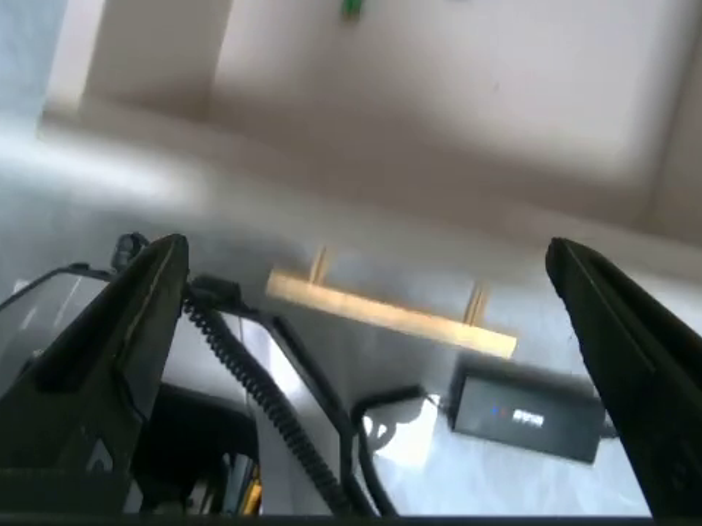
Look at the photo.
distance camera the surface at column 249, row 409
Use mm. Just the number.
514
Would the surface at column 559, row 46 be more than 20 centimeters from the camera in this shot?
Yes
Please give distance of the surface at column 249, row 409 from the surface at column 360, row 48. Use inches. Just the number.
14.8
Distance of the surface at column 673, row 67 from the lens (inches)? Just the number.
14.2
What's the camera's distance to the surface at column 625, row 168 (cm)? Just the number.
36.1
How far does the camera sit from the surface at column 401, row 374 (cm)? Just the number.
75.6
